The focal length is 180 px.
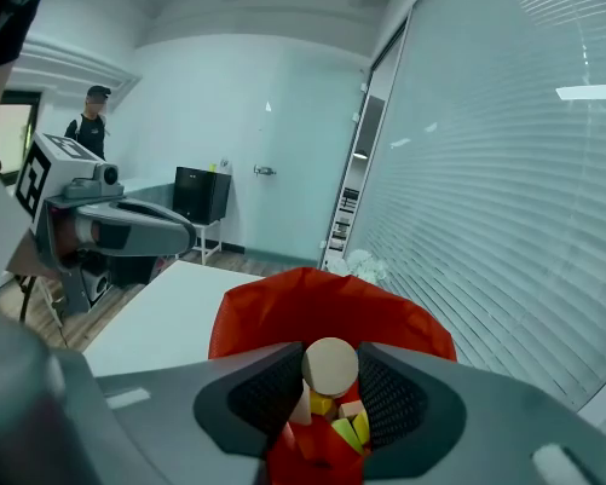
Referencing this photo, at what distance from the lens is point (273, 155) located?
1.766m

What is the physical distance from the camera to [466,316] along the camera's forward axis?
232mm

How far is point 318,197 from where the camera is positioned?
74.41 inches

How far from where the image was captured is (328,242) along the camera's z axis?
2.054 meters

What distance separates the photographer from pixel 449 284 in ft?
0.957

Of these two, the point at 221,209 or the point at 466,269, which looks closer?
the point at 466,269

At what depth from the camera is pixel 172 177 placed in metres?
1.884

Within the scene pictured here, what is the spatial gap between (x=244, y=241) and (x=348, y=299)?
2.069 metres

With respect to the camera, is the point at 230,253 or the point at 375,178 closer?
the point at 375,178

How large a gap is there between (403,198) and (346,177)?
135.1cm

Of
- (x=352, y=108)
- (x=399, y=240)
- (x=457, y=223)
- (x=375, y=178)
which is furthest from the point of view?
(x=352, y=108)

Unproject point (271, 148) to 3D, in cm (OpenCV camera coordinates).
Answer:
(-33.2, -93.6, 174.1)

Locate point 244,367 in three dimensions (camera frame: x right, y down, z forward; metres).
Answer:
(-0.026, 0.050, 0.066)

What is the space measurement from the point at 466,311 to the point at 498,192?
8.85 inches

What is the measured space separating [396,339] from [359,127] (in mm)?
1942

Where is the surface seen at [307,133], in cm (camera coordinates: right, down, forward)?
(1.9, -106.6, 166.6)

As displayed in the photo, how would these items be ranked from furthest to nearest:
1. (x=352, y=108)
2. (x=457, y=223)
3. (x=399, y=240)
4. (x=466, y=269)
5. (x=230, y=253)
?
(x=230, y=253) > (x=352, y=108) > (x=399, y=240) > (x=457, y=223) > (x=466, y=269)

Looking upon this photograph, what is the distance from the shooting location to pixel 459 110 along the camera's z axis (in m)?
0.303

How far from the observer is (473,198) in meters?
0.261

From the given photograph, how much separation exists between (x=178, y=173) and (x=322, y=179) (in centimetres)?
138.3

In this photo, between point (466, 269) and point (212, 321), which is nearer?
point (466, 269)

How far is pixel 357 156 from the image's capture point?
6.222 feet

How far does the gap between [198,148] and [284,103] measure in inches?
39.24
